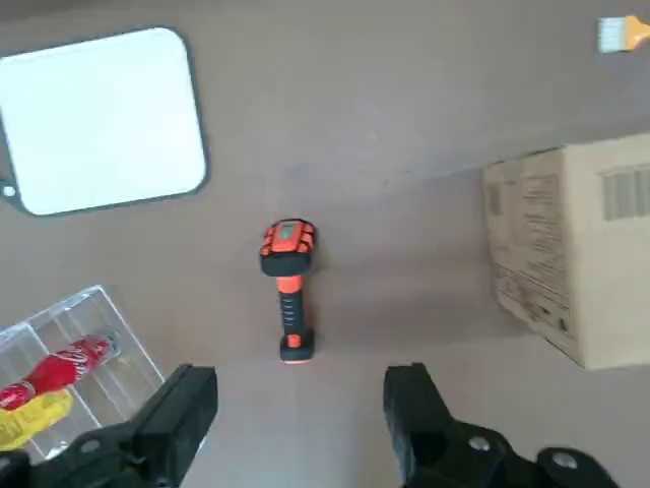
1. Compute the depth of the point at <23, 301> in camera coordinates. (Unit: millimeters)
640 millimeters
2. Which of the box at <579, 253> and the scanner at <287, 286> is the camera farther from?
The scanner
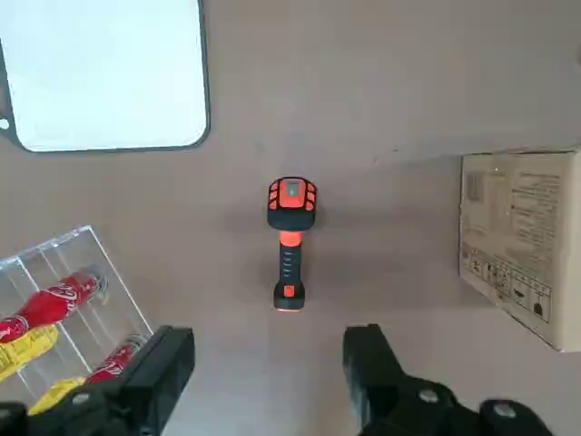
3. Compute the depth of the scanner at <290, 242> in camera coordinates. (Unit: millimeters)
497 millimeters
